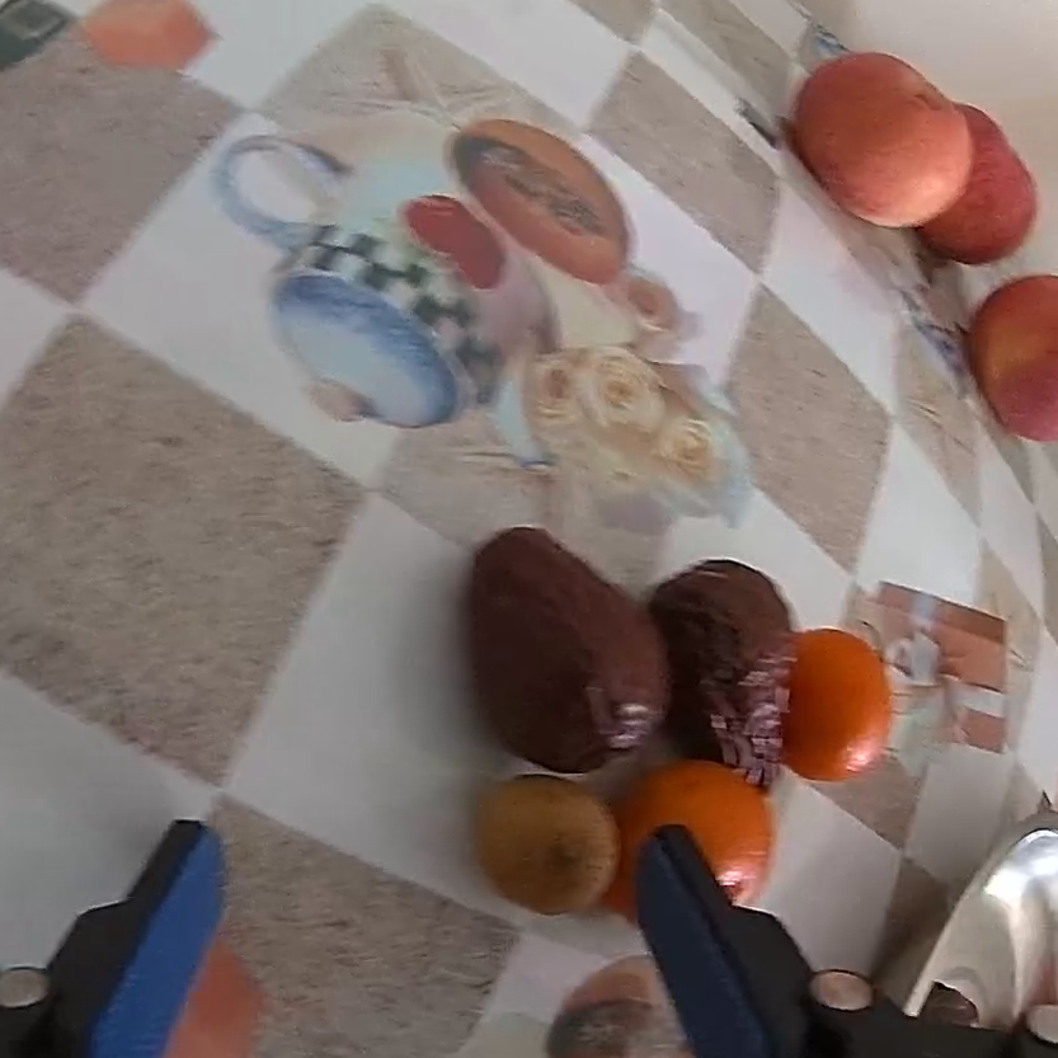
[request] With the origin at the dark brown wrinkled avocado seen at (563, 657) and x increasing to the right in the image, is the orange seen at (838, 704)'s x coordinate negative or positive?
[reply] positive
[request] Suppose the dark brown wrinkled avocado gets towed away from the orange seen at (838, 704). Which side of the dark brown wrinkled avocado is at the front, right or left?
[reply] left
